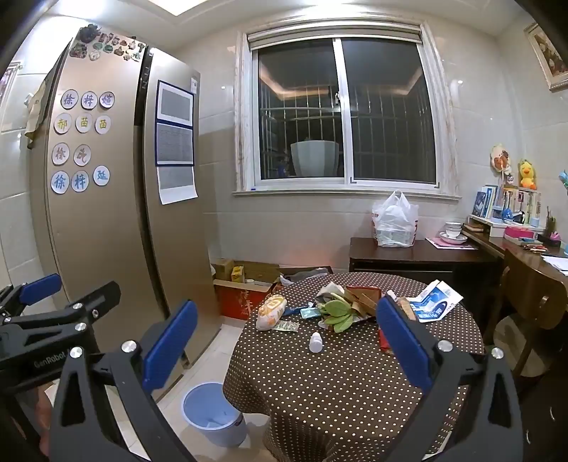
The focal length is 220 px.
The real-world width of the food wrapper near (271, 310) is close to 5.0 cm.
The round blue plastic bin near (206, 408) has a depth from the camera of 70.6 cm.
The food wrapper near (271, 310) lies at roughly 44.2 cm from the camera.
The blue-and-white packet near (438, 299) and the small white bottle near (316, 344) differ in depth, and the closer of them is the small white bottle.
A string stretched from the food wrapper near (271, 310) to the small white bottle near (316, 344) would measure 12.6 cm.
